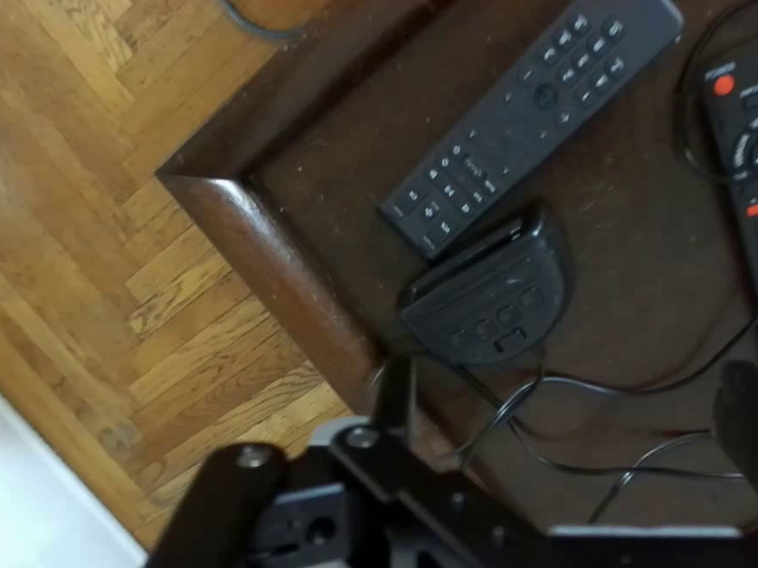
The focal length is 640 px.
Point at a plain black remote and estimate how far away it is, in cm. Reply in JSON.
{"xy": [531, 122], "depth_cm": 32.2}
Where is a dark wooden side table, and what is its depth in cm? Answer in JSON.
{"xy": [293, 286], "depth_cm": 37.8}
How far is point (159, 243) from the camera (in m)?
1.182
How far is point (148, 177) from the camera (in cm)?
113.6
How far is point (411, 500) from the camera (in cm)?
9.2
